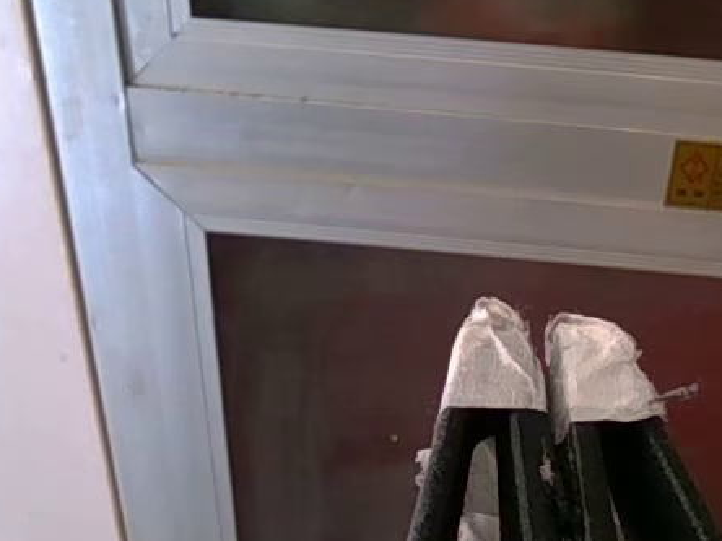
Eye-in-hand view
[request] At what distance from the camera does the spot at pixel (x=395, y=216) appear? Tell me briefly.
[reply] Estimated at 54.5 cm.
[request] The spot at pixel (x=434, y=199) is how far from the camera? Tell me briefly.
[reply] 53.7 cm or so.
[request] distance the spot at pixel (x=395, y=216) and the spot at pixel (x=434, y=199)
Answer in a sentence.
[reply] My estimate is 2.3 cm.
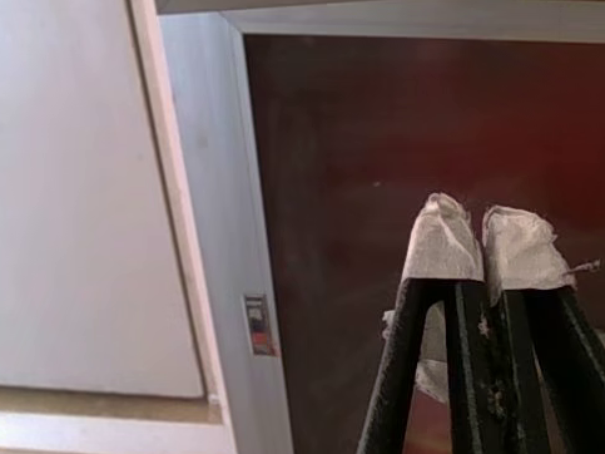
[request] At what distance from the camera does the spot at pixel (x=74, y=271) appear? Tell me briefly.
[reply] Estimated at 121.8 cm.
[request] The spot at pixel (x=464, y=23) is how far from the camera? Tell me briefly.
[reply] 67.0 cm or so.
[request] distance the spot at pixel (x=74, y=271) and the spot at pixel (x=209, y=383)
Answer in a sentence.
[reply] My estimate is 27.7 cm.
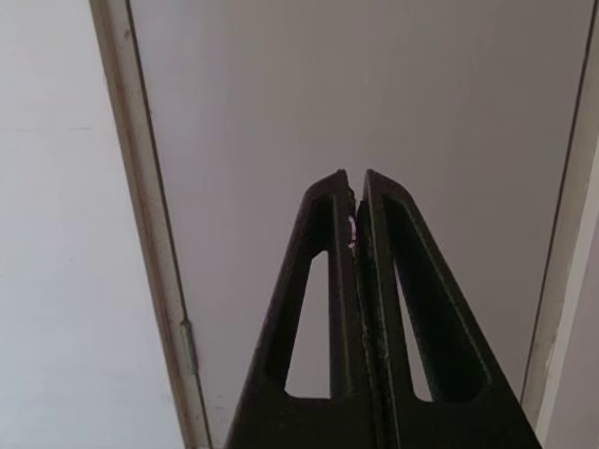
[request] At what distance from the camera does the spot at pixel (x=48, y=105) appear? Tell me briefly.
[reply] Estimated at 79.8 cm.
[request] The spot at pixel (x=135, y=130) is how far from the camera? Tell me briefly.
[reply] 84.8 cm or so.
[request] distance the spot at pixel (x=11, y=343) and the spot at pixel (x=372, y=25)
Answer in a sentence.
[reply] My estimate is 70.6 cm.
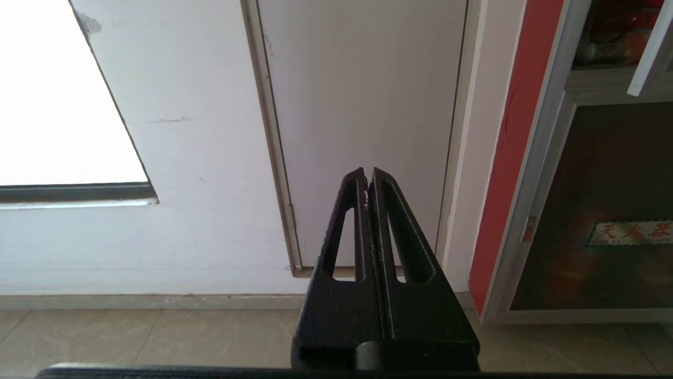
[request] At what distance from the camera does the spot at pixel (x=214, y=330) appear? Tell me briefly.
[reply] Estimated at 138.3 cm.
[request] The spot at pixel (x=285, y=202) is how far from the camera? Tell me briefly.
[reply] 117.6 cm or so.
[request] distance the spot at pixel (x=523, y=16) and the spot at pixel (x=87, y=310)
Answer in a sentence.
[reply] My estimate is 200.0 cm.
